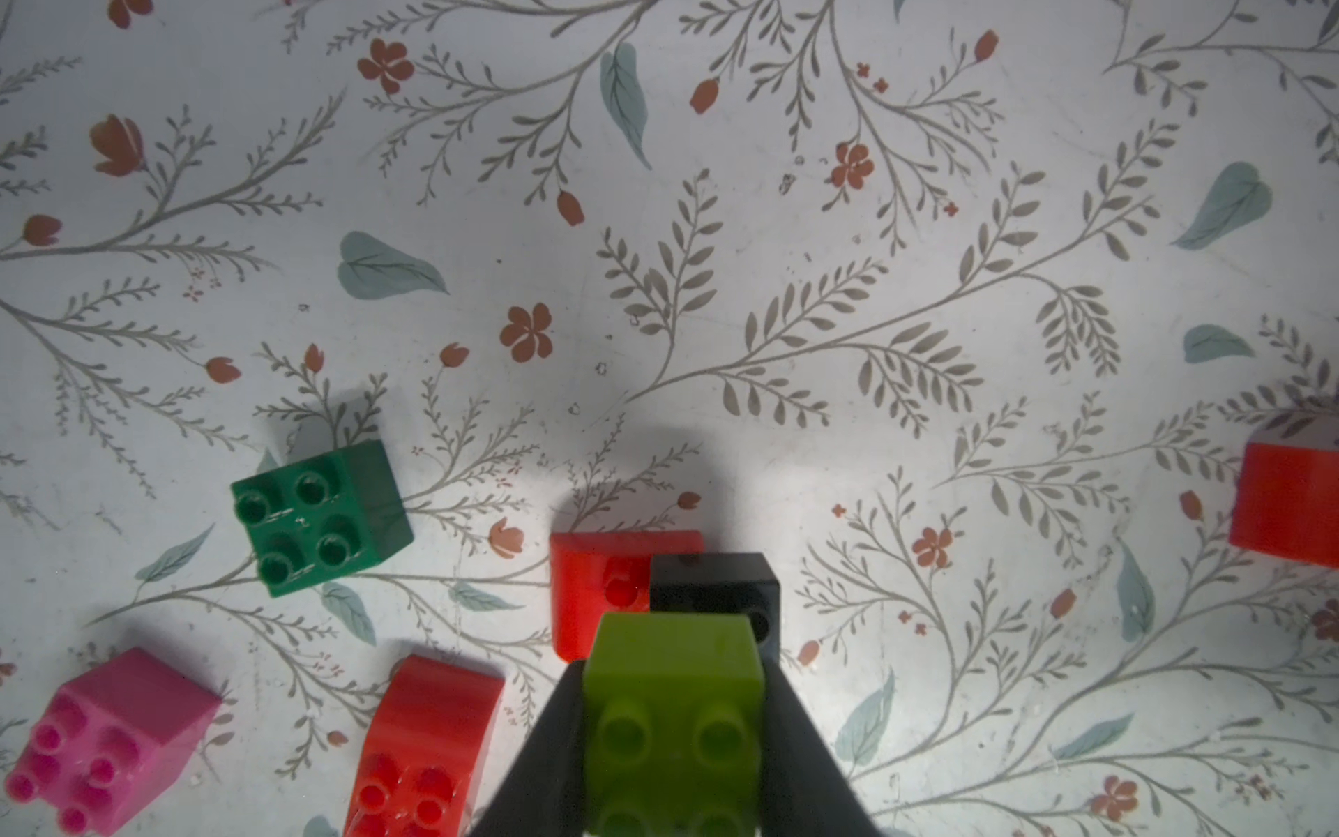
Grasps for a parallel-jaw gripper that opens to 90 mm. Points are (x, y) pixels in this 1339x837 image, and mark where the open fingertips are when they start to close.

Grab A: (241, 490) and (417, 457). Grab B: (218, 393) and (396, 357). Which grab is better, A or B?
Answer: A

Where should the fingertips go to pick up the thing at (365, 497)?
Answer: [[313, 421], [375, 594]]

